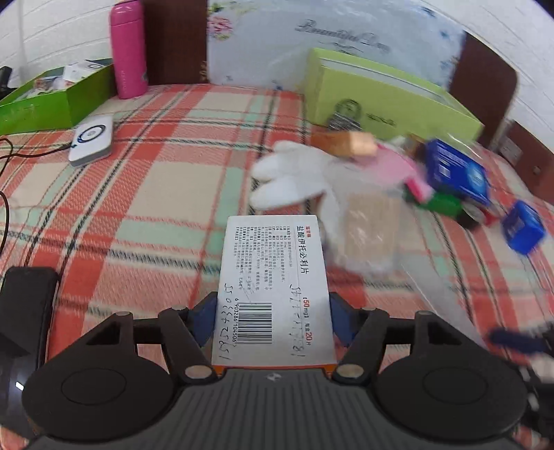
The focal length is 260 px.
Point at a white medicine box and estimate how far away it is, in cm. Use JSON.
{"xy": [274, 294], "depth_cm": 13.6}
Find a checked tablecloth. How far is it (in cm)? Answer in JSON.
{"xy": [145, 194], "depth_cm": 21.9}
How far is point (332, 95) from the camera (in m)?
0.296
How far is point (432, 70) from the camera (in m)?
0.360
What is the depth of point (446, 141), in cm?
31.9
